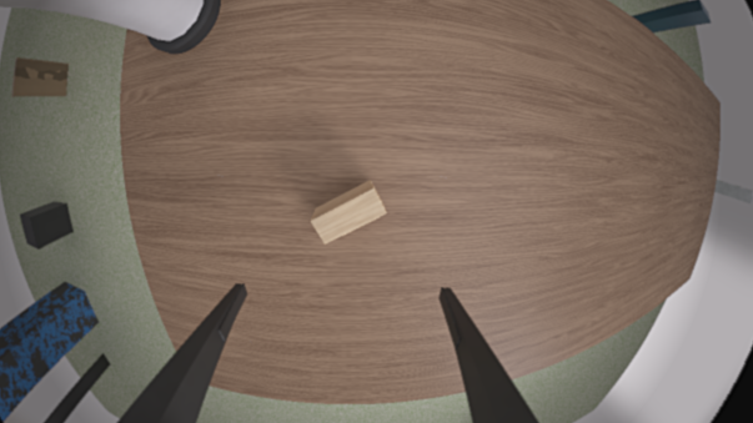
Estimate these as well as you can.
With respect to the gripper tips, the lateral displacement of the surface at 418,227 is 6.7 cm right.
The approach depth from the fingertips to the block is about 9.9 cm.
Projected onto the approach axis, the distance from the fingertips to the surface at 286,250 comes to 12.5 cm.
